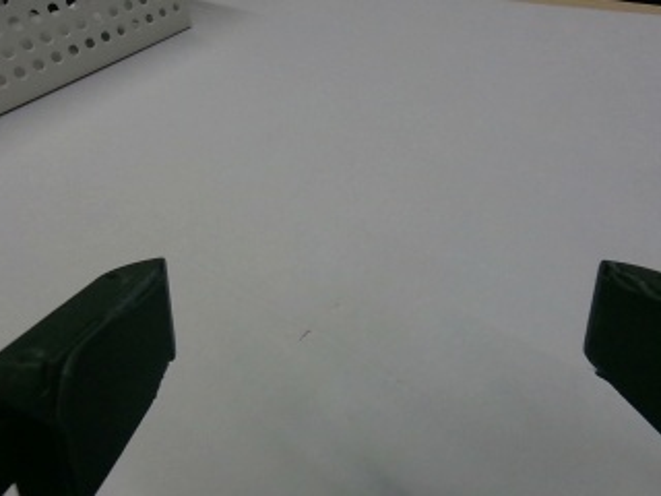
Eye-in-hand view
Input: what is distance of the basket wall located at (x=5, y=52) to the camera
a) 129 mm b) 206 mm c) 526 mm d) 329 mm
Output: d
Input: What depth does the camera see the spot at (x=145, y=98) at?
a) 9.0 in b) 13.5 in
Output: b
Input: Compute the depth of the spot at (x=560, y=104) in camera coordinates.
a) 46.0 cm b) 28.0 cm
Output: b
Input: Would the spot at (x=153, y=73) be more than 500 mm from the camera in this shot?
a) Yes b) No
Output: b
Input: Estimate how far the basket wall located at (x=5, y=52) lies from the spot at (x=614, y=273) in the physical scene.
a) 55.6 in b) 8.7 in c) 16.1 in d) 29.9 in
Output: c
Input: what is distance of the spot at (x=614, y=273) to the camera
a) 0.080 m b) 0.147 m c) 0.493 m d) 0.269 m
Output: a
